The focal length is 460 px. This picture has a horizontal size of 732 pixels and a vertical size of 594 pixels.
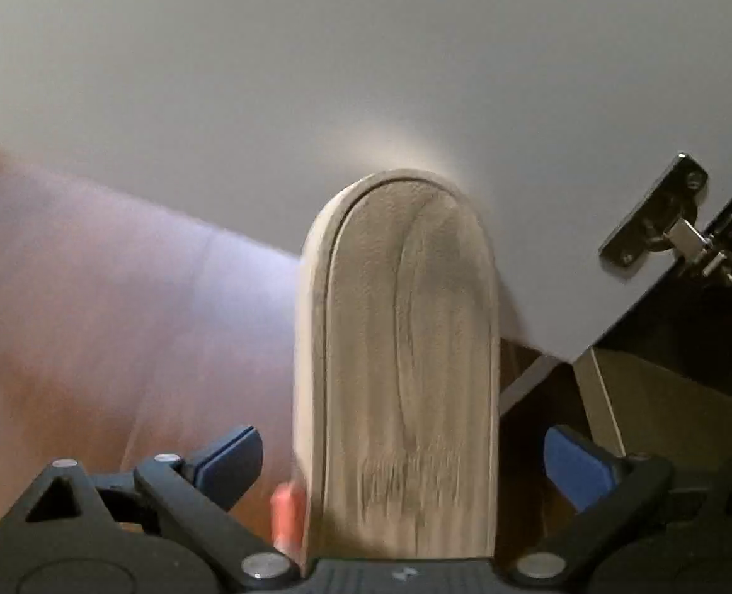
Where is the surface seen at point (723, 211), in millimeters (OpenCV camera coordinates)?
(178, -48, 181)

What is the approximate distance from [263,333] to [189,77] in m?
0.228

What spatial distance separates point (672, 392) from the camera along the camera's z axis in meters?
0.253

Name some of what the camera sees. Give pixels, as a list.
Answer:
- ribbed-soled slide (404, 353)

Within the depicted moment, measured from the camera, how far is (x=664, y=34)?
12.7 centimetres

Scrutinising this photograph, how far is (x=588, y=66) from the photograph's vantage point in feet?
0.470

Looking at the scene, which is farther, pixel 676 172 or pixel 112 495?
pixel 676 172

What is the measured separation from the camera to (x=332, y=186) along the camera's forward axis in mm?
192

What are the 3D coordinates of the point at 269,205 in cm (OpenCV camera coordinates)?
(-4.3, -4.1, 20.0)

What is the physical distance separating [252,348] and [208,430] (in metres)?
0.077

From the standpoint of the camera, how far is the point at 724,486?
6.2 centimetres

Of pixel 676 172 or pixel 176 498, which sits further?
pixel 676 172

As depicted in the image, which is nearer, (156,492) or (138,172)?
(156,492)

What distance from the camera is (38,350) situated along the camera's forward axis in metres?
0.263

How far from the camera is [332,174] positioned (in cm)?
18.8

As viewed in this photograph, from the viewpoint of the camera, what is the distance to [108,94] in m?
0.161

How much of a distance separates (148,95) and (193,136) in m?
0.027

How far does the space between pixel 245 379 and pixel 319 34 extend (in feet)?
0.798
